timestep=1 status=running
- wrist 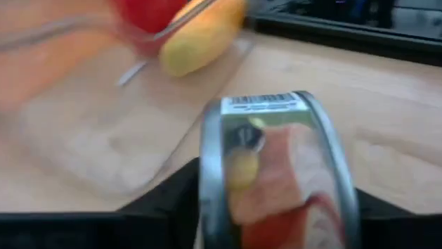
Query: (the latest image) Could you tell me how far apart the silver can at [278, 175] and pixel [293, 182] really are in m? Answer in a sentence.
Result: A string stretched from the silver can at [278, 175] to pixel [293, 182] would measure 0.005 meters.
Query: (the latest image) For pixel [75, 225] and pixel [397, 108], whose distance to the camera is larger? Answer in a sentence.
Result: Of pixel [75, 225] and pixel [397, 108], the more remote from the camera is pixel [397, 108].
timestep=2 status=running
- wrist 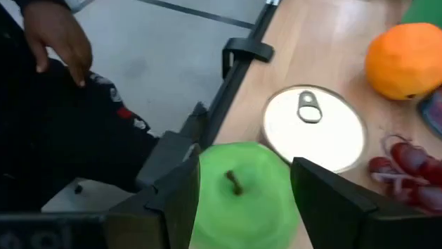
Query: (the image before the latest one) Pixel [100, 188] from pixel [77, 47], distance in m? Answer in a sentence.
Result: Pixel [100, 188] and pixel [77, 47] sit about 0.177 meters from each other.
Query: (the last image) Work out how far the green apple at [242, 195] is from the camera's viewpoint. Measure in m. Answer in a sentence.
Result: From where the picture was taken, the green apple at [242, 195] is about 0.125 meters away.
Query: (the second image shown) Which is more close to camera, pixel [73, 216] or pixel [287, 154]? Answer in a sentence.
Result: The nearer to the camera, of pixel [73, 216] and pixel [287, 154], is pixel [73, 216].
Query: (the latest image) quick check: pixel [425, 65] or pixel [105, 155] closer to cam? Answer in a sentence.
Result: Comparing how far pixel [425, 65] and pixel [105, 155] are from the camera, the nearer is pixel [425, 65].
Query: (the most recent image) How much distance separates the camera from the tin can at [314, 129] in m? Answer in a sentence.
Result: Judging by eye, the tin can at [314, 129] is 0.178 meters from the camera.
